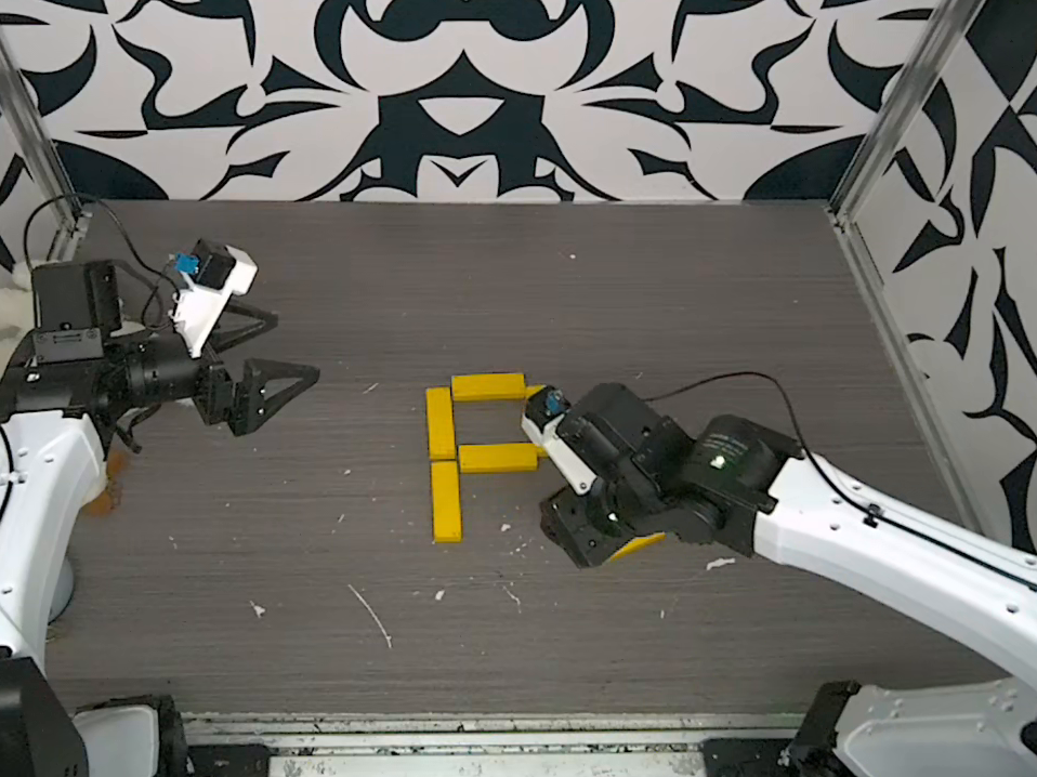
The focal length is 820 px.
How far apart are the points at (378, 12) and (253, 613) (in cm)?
72.1
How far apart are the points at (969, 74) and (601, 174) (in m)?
0.469
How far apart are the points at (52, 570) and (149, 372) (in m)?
0.200
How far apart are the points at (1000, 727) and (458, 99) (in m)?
0.866
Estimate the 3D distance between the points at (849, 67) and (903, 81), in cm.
7.8
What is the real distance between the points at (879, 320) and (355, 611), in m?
0.830
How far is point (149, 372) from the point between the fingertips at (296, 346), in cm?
14.1
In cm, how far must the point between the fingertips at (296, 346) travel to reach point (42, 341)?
22.0
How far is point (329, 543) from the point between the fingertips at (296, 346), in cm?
27.2
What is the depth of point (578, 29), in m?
1.048
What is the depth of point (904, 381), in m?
1.089
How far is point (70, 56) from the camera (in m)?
1.066
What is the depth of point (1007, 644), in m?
0.448
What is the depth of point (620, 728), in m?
0.809
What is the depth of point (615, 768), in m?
0.770
